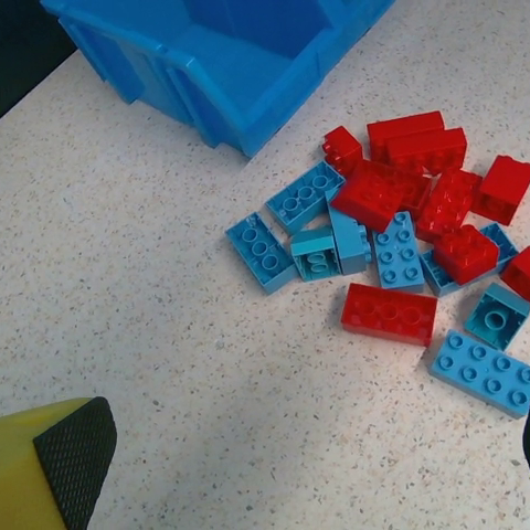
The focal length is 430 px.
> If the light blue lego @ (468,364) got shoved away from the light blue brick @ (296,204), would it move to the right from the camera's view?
Yes.
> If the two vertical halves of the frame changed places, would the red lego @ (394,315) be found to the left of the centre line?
Yes.
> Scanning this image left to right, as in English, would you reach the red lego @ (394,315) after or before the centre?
After.
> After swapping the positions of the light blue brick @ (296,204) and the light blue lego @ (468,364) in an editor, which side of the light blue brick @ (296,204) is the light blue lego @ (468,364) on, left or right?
Left.
